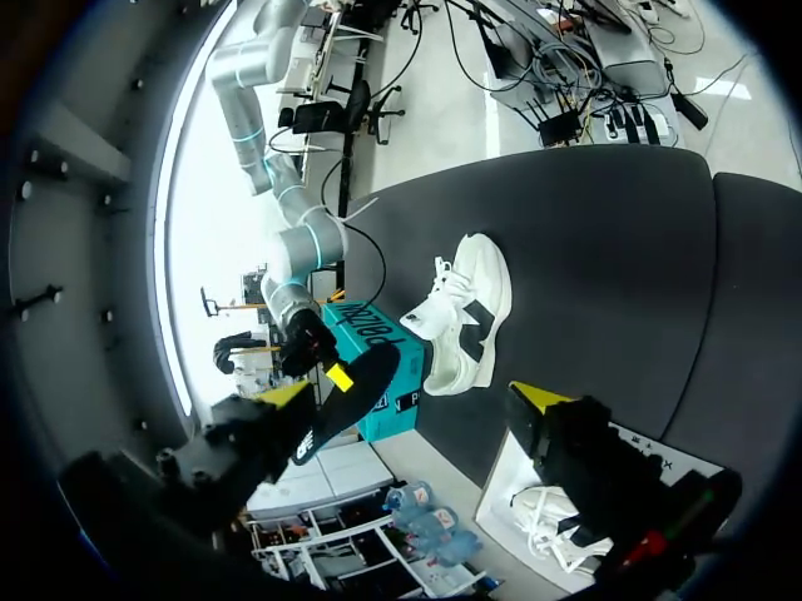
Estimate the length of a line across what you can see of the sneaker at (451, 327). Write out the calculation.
Actual size: about 28.2 cm
Endpoints: (433, 395), (477, 234)
Size in the image = sqrt((477 - 433)^2 + (395 - 234)^2) = 167 px
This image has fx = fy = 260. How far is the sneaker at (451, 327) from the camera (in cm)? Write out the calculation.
Depth = focal length * actual size / size in the image = 260 * 28.2 / 167 = 43.9 cm
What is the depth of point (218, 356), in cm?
216.1
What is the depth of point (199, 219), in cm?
237.6
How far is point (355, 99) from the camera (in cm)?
191.9
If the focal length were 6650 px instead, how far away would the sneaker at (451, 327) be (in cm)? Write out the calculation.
Depth = focal length * actual size / size in the image = 6650 * 28.2 / 167 = 1122.9 cm
